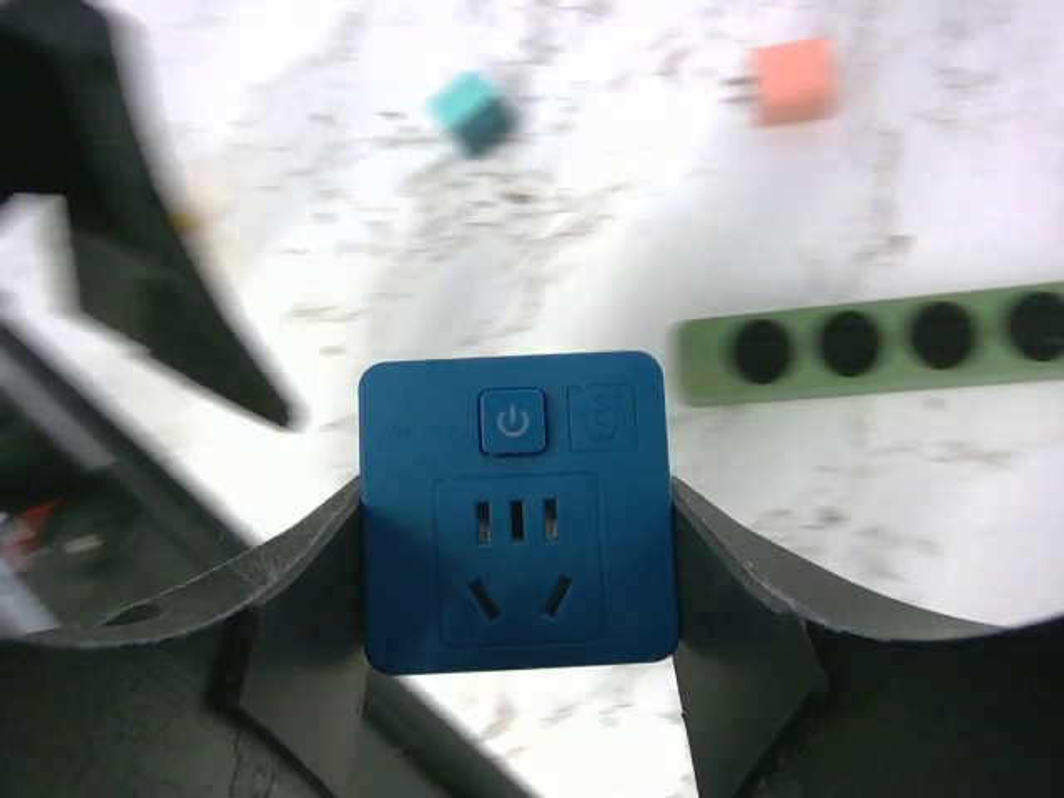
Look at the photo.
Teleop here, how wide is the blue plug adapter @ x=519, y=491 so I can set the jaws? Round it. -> around 6 centimeters
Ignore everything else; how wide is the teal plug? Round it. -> around 5 centimeters
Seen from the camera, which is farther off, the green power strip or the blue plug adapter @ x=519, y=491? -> the green power strip
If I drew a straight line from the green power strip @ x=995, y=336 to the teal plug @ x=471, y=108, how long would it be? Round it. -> around 34 centimeters
